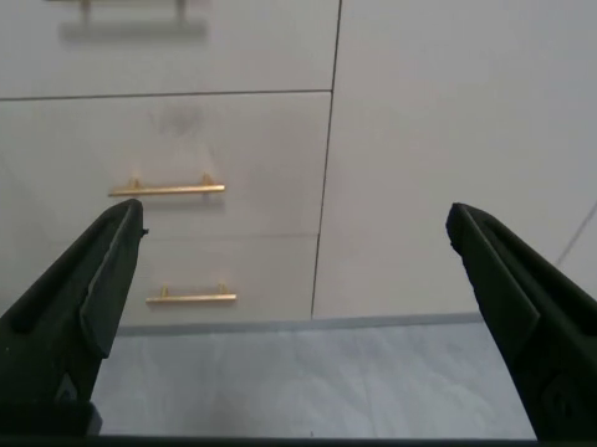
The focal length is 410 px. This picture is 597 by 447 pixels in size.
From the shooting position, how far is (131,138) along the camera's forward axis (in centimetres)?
48.0

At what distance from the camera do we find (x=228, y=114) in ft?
1.56

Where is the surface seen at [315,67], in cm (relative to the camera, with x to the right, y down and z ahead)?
(1.8, -17.2, 44.8)

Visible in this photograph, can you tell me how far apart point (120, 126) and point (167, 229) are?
17.8 centimetres

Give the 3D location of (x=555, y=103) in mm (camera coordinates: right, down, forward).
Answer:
(316, -149, 524)

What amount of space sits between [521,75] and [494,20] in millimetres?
86

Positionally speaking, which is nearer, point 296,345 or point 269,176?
point 269,176

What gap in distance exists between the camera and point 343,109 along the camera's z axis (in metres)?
0.49

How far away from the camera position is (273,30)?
0.41m

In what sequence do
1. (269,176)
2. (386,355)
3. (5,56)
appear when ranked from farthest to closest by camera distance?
(386,355) > (269,176) > (5,56)

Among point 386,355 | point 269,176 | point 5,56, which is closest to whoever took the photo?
point 5,56

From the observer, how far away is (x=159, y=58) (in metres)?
0.42

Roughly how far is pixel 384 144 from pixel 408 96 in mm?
69

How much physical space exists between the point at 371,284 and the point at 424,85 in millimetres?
383

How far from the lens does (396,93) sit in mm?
485

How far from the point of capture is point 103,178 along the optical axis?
51.5 cm

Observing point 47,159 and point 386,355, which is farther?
point 386,355

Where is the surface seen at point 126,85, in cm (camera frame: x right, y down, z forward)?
(-19.1, -15.3, 43.4)

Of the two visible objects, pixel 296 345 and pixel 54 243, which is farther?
pixel 296 345

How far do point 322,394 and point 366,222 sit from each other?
33.4cm

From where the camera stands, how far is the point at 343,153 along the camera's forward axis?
1.763ft

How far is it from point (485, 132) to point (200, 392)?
0.64 m

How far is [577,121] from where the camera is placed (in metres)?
0.55
